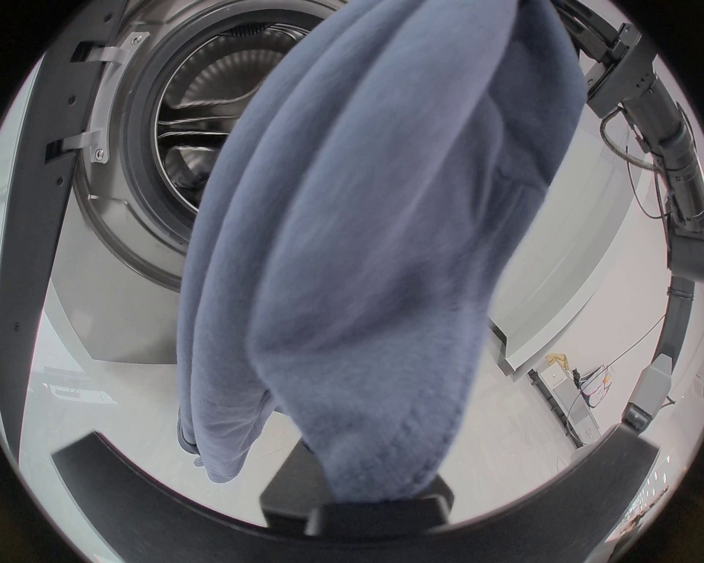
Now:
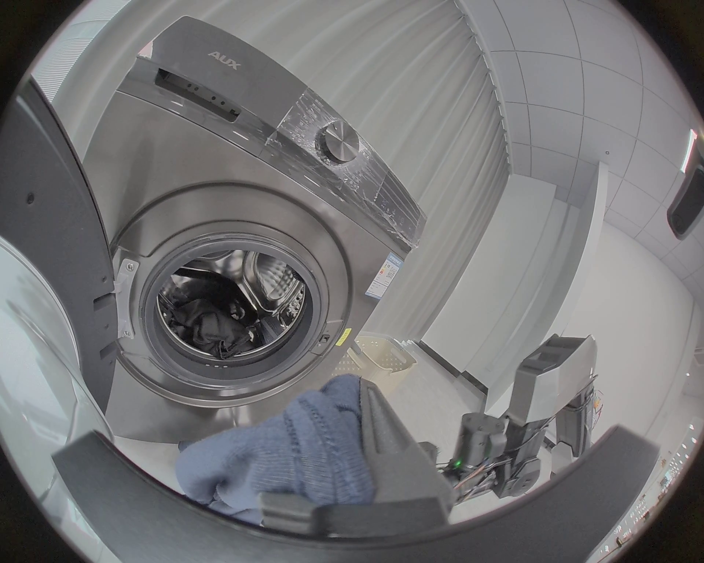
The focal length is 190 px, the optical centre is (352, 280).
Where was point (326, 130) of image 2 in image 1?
out of view
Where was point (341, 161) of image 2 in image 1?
out of view
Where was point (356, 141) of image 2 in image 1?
out of view
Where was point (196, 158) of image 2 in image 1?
out of view
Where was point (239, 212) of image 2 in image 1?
out of view
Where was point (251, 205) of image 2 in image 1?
out of view
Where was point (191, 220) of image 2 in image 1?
out of view
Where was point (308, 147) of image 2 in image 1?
out of view
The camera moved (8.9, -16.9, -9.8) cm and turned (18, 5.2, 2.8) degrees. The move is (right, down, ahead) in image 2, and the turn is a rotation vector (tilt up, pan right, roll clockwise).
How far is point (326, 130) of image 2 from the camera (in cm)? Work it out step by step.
Match in image 1: out of view, so can't triangulate
Estimated depth: about 20.7 cm
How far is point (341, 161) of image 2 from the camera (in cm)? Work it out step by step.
Match in image 1: out of view, so can't triangulate
Estimated depth: about 23.7 cm
